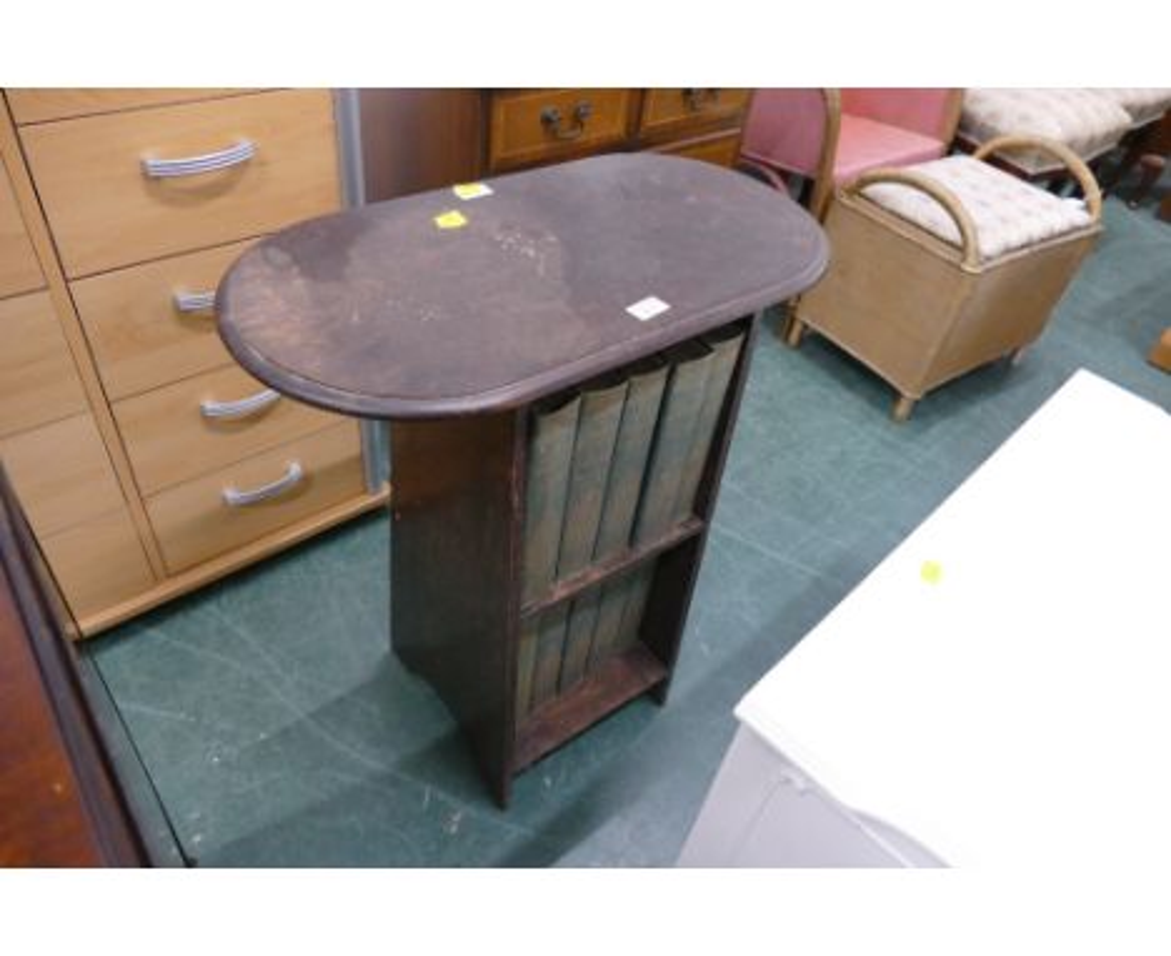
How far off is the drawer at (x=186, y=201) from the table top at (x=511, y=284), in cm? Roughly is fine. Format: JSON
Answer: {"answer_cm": 46}
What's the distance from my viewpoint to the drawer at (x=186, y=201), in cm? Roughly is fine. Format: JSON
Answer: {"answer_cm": 129}
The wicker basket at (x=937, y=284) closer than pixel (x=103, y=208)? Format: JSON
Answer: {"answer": false}
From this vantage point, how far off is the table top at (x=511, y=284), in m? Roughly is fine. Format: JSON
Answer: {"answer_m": 1.10}
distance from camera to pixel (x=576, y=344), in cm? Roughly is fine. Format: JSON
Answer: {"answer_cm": 104}
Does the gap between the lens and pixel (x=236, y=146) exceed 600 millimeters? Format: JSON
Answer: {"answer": true}
